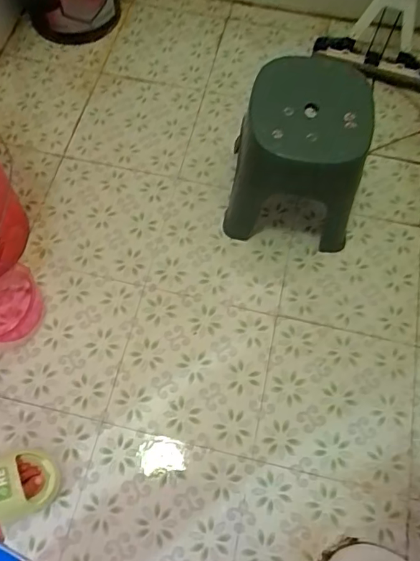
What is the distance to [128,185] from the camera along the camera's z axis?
3.937 feet

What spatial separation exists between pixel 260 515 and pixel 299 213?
66.1 cm

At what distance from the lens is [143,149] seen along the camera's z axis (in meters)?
1.22

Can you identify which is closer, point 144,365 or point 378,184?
point 144,365

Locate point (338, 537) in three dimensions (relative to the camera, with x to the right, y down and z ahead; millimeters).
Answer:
(237, 475, 881)

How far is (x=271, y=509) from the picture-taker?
89.6 cm

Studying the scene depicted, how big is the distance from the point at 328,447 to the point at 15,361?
670 mm

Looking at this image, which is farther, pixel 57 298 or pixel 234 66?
pixel 234 66

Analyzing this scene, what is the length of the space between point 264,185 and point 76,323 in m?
0.50

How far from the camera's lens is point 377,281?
1091 millimetres

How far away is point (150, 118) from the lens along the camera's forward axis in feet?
4.17

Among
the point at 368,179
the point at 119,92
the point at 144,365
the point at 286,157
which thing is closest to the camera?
the point at 286,157

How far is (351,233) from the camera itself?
1.12 meters

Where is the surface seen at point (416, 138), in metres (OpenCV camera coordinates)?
(0.554, -0.379, 1.276)

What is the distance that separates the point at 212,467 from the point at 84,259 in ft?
1.80

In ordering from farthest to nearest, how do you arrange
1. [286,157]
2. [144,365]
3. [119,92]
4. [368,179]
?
[119,92] → [368,179] → [144,365] → [286,157]

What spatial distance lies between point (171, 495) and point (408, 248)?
76.2 centimetres

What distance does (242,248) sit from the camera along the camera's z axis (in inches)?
43.63

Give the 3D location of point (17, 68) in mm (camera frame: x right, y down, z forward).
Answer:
(-579, -636, 1414)

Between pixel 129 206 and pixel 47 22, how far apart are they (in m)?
0.68

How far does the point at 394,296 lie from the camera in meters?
1.08

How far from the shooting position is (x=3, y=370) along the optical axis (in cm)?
99.2
